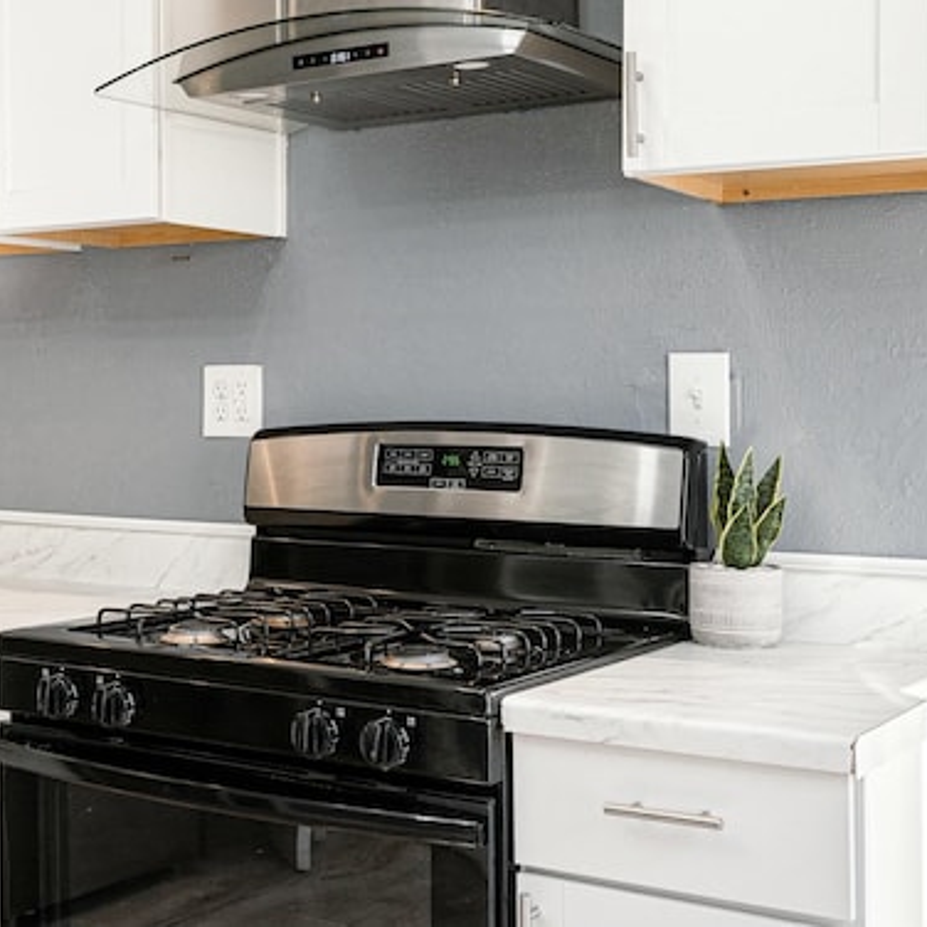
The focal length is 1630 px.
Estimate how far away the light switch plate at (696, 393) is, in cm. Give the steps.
Opposite edges: (710, 351), (710, 446)
Real span ≈ 13.6 cm
Span in pixels = 446 - 351 = 95 px
Distance from the camera = focal length * real span / span in pixels = 1630 * 13.6 / 95 = 233.3 cm
